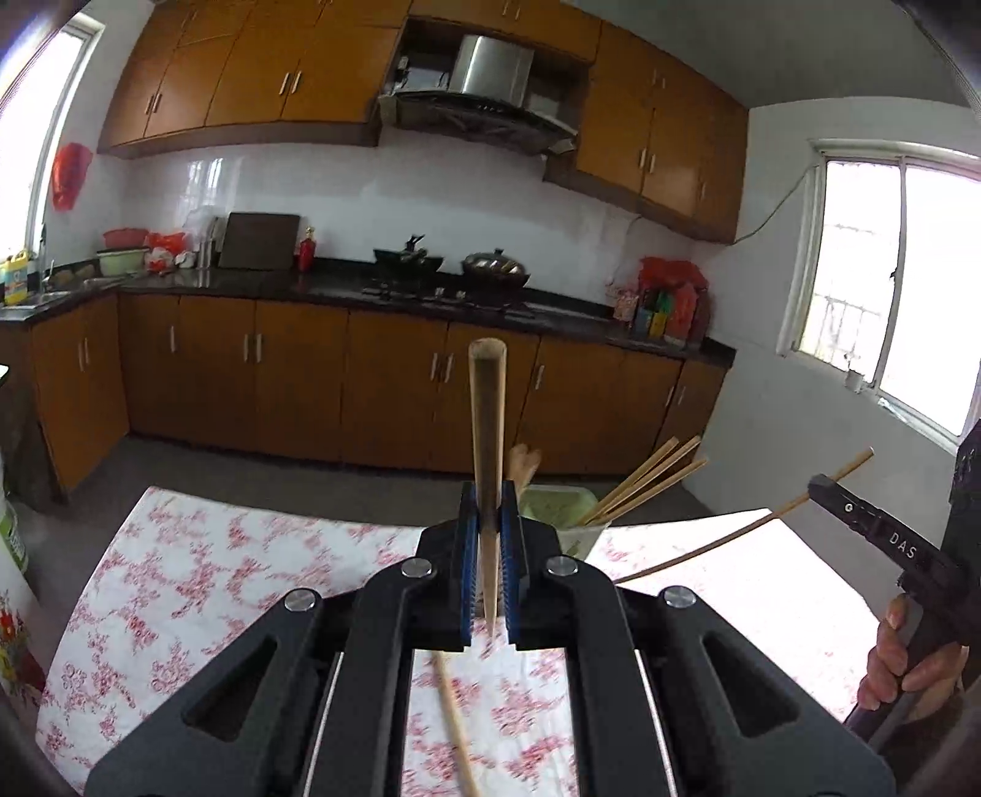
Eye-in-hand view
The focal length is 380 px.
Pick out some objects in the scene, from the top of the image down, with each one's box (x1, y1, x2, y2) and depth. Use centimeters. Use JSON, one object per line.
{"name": "range hood", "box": [379, 35, 578, 155], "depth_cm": 115.4}
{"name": "dark cutting board", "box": [218, 212, 300, 270], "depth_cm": 149.5}
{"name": "red bottle", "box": [298, 227, 316, 273], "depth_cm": 157.3}
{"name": "metal pot lid", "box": [463, 248, 527, 274], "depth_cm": 155.5}
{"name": "red plastic bag", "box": [639, 257, 708, 290], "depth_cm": 196.9}
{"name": "green plastic basket", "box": [519, 484, 609, 559], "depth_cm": 39.1}

